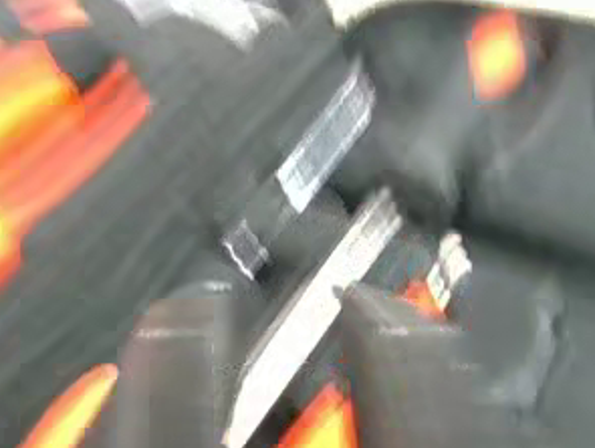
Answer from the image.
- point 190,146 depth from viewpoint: 0.191 m
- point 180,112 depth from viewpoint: 0.201 m
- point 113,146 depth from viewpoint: 0.191 m
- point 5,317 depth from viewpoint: 0.150 m
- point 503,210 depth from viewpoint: 0.190 m
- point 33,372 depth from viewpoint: 0.143 m
